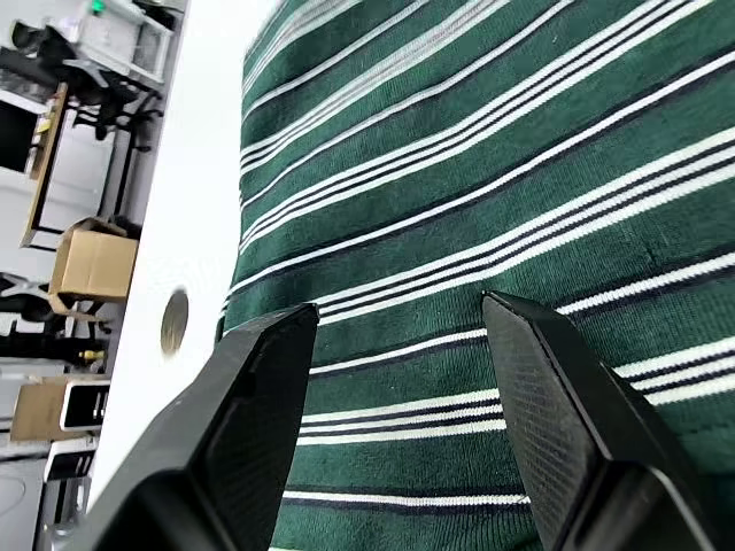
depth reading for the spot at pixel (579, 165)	10 cm
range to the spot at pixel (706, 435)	7 cm
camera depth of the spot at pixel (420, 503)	11 cm
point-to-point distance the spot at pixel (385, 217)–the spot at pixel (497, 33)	8 cm
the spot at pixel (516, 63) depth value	12 cm
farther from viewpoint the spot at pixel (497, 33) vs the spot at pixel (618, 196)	the spot at pixel (497, 33)
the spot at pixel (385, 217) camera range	14 cm
